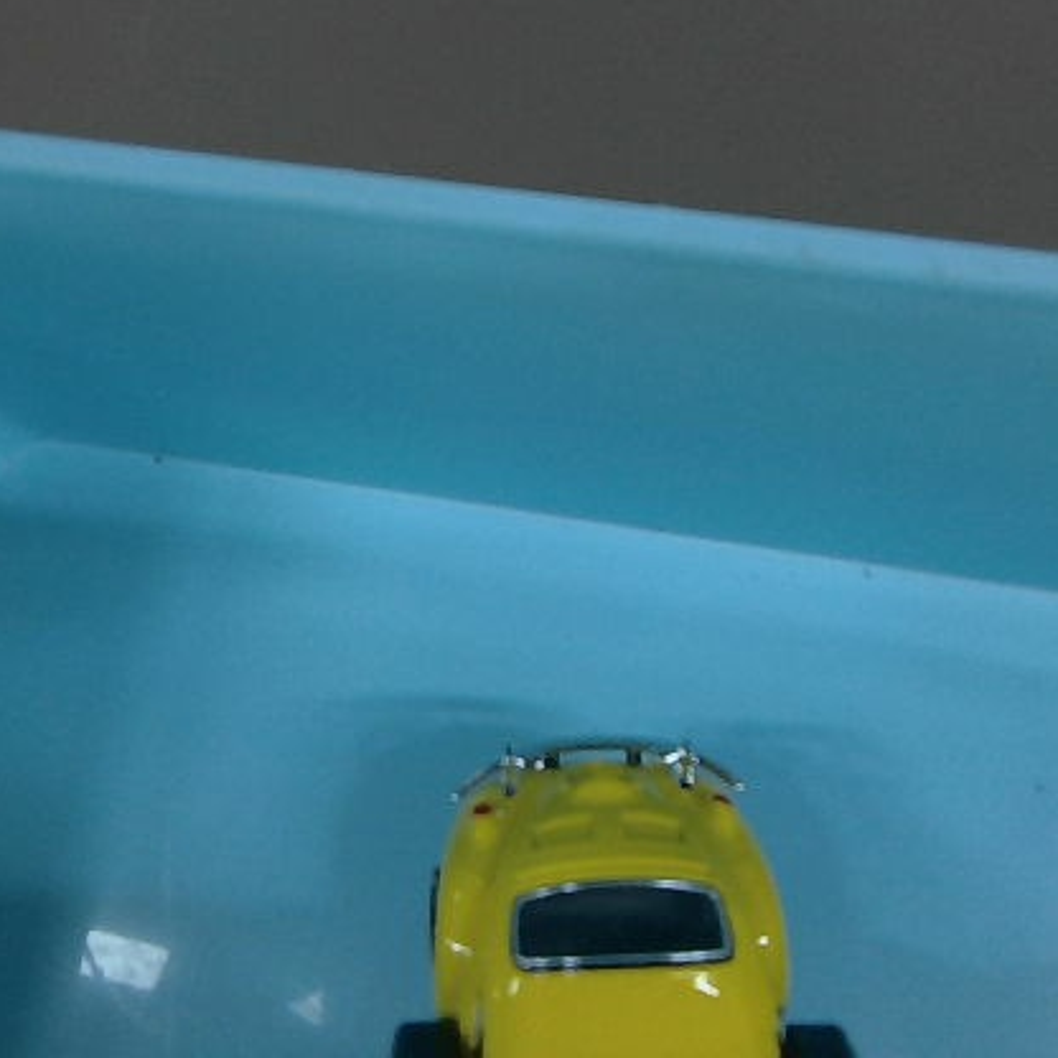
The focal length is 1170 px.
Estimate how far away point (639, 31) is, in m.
0.24
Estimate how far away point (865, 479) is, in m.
0.18
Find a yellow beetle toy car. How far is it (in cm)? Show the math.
Location: (609, 924)
Edge pixels: (433, 900), (779, 900)
Size in the image = 779 - 433 = 346 px
Actual size: about 4.7 cm
Depth = focal length * actual size / size in the image = 1170 * 4.7 / 346 = 15.9 cm
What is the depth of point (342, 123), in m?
0.24
